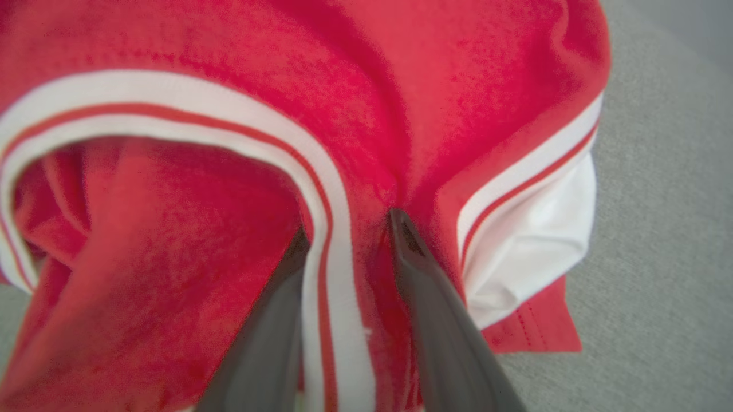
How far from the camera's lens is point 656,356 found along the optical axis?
116 millimetres

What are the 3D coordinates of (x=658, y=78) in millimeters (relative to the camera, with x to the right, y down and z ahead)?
(170, -70, 154)

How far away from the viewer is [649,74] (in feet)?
0.504

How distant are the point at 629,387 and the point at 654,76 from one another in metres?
0.167

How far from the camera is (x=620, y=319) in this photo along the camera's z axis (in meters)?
0.119

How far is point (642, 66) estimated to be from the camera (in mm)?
155

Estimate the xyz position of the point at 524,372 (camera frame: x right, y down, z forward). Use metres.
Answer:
(0.066, 0.072, 0.113)

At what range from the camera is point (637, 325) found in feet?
0.388

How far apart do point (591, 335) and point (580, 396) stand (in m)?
0.026

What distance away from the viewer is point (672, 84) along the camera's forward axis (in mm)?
153

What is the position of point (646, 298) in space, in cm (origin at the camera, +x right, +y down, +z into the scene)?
(12.8, 4.6, 12.1)

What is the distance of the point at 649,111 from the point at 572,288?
111 millimetres

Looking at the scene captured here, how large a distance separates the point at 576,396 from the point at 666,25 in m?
0.230

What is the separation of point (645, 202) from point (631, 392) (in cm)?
8.7

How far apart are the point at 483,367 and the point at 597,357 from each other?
0.332 feet

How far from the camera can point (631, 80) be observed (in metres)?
0.151

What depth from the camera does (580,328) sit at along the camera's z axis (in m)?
0.118

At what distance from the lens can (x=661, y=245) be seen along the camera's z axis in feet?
0.417
